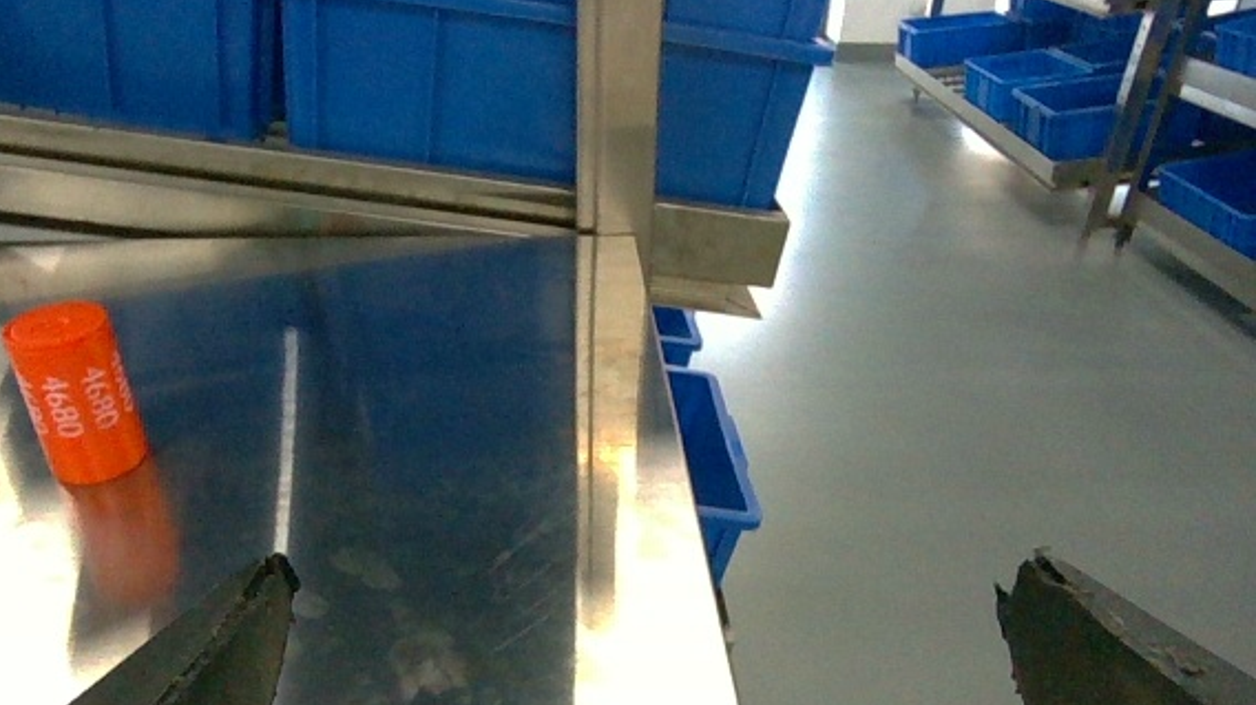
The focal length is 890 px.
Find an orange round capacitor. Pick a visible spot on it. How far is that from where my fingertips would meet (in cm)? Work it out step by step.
Where the fingertips would meet: pixel (640, 582), depth ≈ 10.1 cm
Orange round capacitor: pixel (65, 352), depth ≈ 41.9 cm
Ahead = object depth - fingertip depth = 41.9 - 10.1 = 31.8 cm
Right of the fingertips ≈ -24.4 cm
Down from the fingertips ≈ -3.7 cm
Total distance = √(ahead² + right² + down²) = √(31.8² + (-24.4)² + (-3.7)²) = 40.3 cm
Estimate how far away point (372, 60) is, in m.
0.764
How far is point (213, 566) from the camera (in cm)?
40.5
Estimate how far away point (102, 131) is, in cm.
76.1
